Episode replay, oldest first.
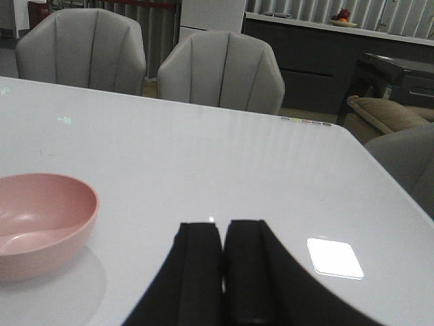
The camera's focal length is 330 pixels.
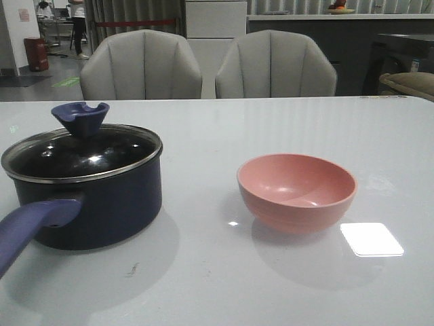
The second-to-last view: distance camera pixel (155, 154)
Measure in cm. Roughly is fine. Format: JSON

{"estimate_cm": 59}

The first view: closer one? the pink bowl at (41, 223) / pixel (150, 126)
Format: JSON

{"estimate": "pink bowl at (41, 223)"}

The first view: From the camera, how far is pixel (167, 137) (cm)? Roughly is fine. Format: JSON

{"estimate_cm": 67}

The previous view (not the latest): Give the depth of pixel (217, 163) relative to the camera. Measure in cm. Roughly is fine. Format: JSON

{"estimate_cm": 60}

